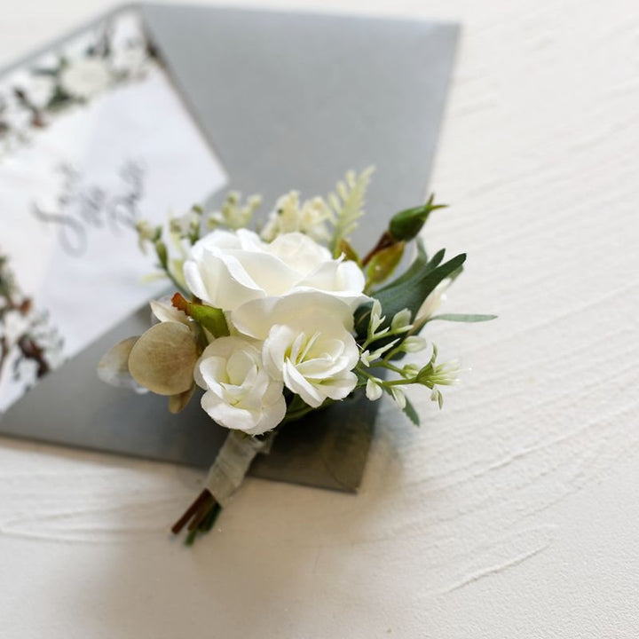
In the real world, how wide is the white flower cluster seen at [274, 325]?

5 cm

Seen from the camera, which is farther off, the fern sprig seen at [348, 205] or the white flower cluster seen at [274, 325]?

the fern sprig

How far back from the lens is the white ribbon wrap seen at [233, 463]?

35 cm

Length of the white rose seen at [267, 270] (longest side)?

5 cm

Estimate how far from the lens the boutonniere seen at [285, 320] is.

32 cm

